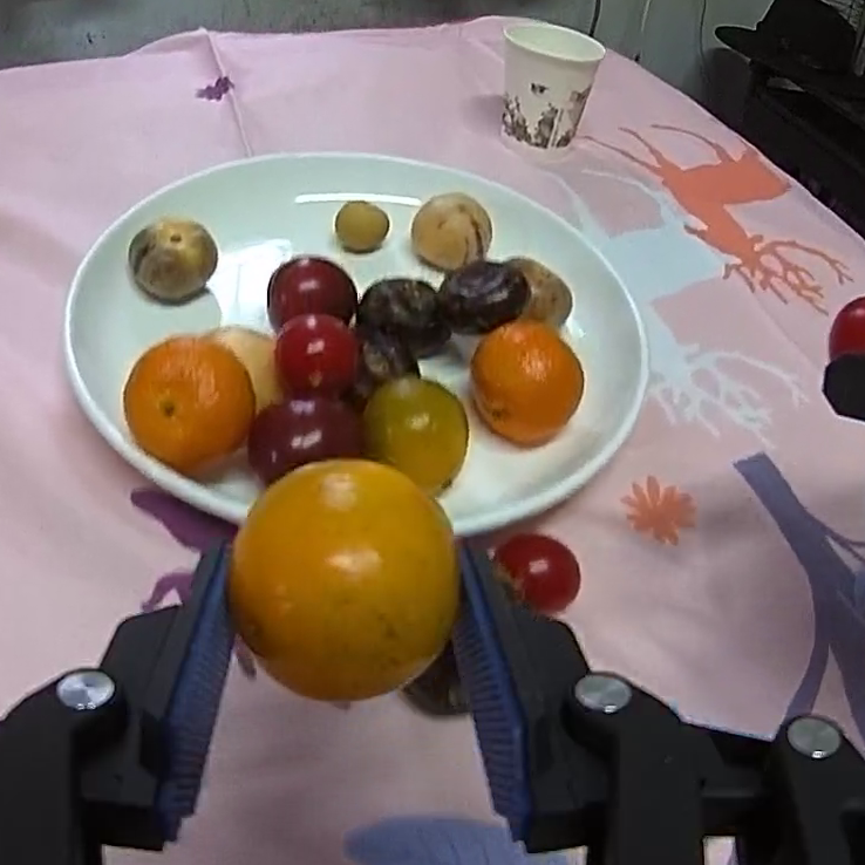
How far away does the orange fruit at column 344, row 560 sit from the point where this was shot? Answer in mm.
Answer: About 98 mm.
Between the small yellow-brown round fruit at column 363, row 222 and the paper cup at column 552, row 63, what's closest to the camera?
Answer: The small yellow-brown round fruit.
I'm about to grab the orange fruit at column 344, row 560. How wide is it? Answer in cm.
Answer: About 3 cm.
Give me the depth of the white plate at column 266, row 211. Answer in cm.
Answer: About 38 cm.
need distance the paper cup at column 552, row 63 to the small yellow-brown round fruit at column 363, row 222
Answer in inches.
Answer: About 7 in.
